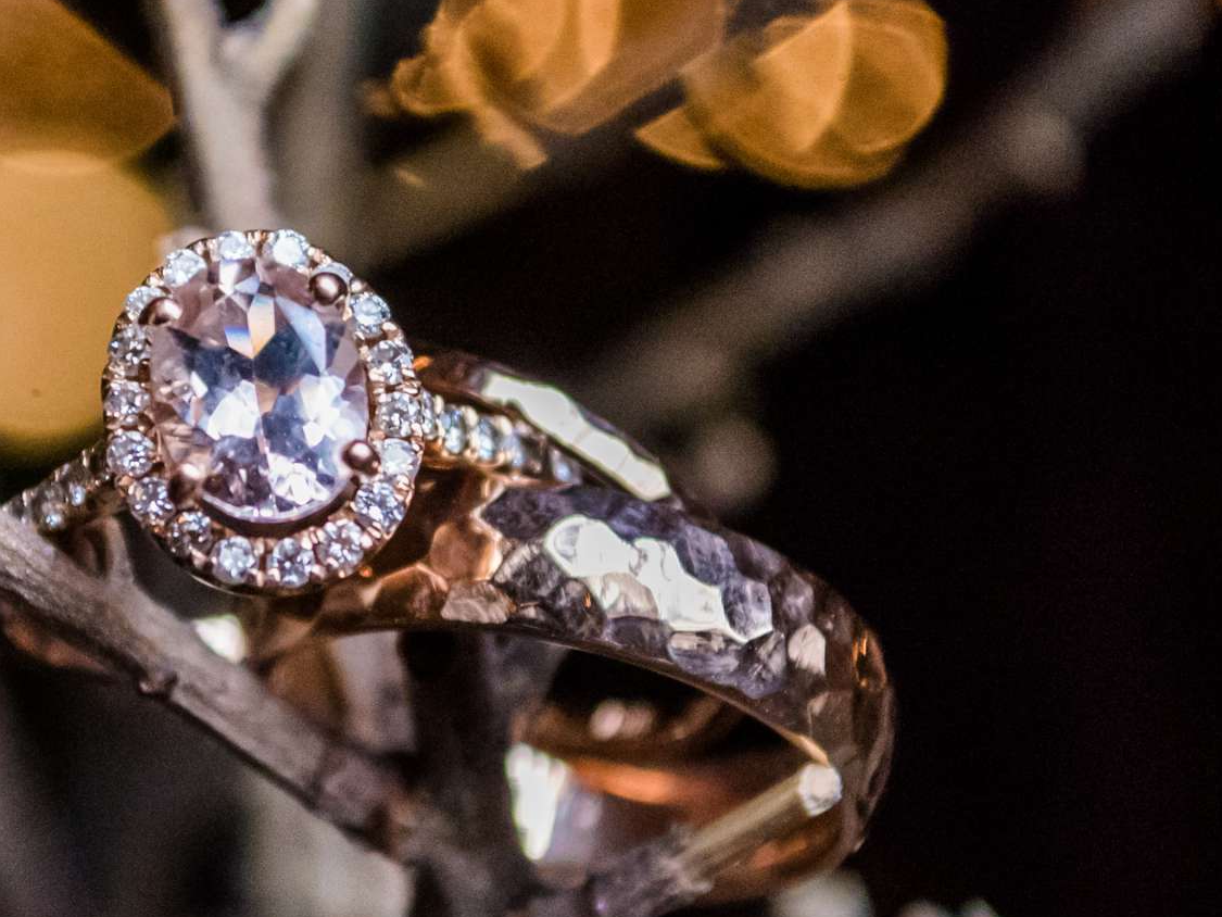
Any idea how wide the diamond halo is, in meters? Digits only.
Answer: 0.009
